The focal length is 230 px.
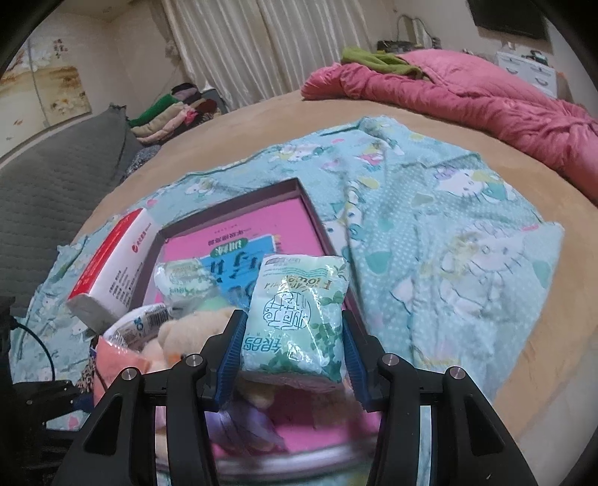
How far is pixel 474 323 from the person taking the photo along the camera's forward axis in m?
0.13

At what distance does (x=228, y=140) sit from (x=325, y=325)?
80.0 cm

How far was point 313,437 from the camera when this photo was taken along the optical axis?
0.12m

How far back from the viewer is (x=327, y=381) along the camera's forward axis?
9.5cm

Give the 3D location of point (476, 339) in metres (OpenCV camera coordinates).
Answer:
(0.133, 0.061, 0.121)

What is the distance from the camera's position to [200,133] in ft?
3.60

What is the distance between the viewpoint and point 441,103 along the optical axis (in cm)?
39.4

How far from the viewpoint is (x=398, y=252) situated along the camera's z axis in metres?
0.20

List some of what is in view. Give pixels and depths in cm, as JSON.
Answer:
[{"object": "green tissue packet", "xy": [299, 317], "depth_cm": 10.6}, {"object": "plush bear", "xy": [194, 329], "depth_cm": 11.9}]

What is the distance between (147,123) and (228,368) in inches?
82.72

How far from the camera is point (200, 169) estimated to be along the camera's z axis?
56.5 centimetres

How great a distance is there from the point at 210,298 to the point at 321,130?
48.3 centimetres

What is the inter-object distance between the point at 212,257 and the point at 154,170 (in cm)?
82.5

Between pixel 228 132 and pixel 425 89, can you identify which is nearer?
pixel 425 89

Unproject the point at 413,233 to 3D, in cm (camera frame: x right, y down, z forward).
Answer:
(11.8, -2.3, 21.0)

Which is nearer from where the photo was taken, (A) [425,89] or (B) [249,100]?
(A) [425,89]

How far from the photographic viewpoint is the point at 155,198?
0.52m

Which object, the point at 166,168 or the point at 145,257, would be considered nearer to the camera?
the point at 145,257
